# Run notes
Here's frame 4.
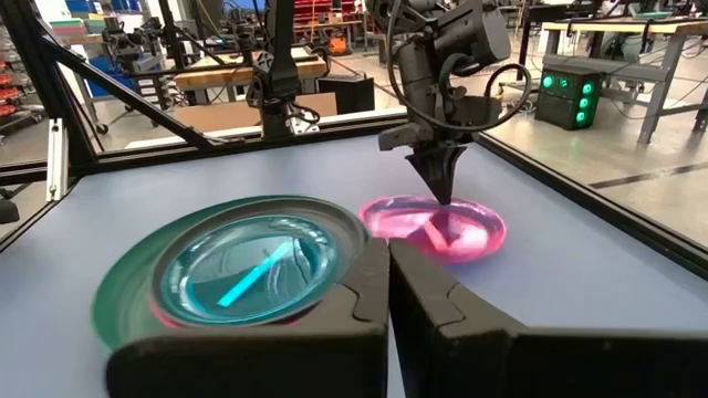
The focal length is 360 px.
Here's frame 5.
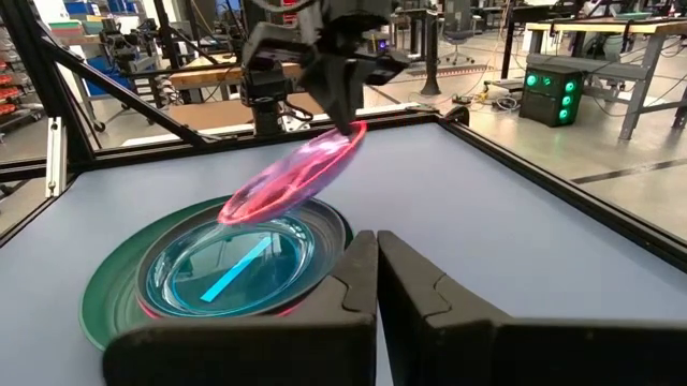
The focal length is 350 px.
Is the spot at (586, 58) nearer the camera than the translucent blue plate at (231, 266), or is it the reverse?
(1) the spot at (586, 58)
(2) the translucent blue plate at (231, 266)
(2) the translucent blue plate at (231, 266)
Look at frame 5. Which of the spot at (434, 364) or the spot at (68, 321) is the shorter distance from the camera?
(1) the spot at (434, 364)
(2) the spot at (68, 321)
(1) the spot at (434, 364)
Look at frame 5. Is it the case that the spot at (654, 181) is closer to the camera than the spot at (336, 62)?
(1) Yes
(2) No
(2) No
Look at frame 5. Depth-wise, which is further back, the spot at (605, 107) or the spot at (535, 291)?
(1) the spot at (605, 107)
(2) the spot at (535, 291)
(1) the spot at (605, 107)
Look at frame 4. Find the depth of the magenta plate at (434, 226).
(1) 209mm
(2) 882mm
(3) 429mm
(3) 429mm
